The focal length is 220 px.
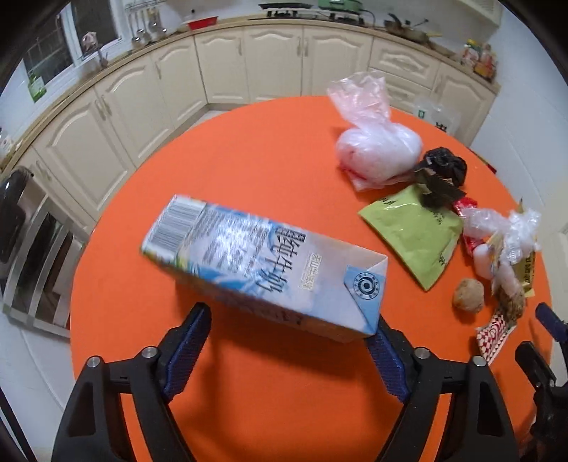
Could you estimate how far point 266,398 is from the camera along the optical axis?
129 mm

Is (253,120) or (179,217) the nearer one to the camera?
(179,217)

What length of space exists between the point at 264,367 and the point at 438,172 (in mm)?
232

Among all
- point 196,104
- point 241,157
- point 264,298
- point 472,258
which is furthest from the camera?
point 196,104

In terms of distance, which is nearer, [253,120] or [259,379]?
[259,379]

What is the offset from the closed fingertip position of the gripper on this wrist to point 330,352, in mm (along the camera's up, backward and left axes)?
(-40, -14, -33)

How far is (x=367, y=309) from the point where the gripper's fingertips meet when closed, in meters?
0.053

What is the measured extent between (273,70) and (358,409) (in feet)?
5.745

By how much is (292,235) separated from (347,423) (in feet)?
0.442

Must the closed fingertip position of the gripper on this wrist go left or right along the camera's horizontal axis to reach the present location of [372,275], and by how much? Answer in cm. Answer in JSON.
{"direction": "right", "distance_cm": 4.2}

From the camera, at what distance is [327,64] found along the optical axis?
109.3 cm

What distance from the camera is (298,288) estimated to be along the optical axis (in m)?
0.099

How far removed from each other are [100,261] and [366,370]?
258 millimetres

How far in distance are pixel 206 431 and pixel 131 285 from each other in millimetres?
135

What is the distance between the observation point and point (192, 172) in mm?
229

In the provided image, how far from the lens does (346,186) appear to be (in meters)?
0.219

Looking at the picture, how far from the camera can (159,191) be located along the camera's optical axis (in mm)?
217

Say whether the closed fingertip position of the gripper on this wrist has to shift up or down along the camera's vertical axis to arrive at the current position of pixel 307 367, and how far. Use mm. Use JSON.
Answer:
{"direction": "down", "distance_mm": 48}

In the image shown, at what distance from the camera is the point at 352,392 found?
130 mm

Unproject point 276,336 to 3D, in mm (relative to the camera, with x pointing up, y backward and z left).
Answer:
(-63, -151, 5)

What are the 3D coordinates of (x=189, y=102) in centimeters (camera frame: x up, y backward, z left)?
(109.8, -139.6, 72.1)

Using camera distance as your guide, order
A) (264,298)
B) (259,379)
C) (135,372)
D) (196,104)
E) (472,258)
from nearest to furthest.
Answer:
(135,372) < (264,298) < (259,379) < (472,258) < (196,104)

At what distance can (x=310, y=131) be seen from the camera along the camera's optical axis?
0.875ft

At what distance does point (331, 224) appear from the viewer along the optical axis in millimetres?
197

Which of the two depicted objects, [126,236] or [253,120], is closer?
[126,236]

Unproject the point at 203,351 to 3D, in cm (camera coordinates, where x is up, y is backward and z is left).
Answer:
(-7.5, -14.4, 5.7)

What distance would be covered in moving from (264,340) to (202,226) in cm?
8.9
